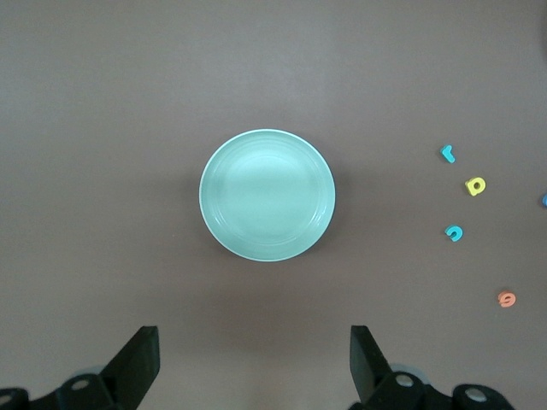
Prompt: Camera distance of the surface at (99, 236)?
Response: 516 millimeters.

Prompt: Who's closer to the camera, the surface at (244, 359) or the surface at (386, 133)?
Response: The surface at (386, 133).

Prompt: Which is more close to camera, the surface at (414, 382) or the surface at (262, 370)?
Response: The surface at (414, 382).

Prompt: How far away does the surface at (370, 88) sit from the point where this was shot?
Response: 466 millimeters.

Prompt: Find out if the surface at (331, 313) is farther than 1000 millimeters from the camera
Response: No.

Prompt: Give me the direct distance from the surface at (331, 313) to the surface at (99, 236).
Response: 395 millimeters.

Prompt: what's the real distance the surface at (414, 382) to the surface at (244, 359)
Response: 530 millimeters.

